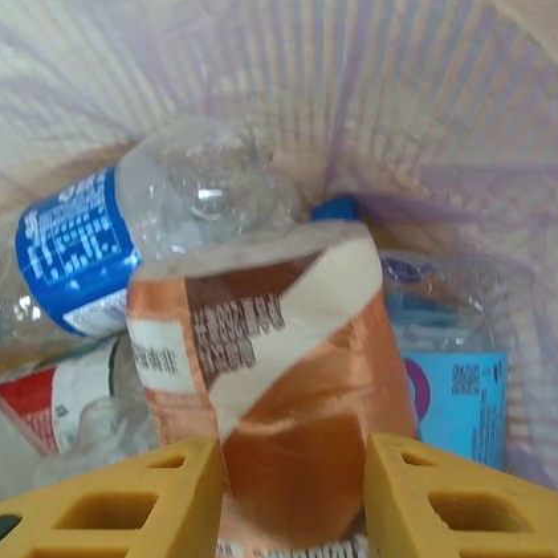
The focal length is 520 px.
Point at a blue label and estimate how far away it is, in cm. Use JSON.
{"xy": [77, 256], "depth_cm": 16.6}
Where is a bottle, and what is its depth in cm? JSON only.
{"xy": [43, 279], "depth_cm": 17.0}
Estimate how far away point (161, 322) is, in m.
0.09
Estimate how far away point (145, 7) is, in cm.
13.4
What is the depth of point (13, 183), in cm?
20.6
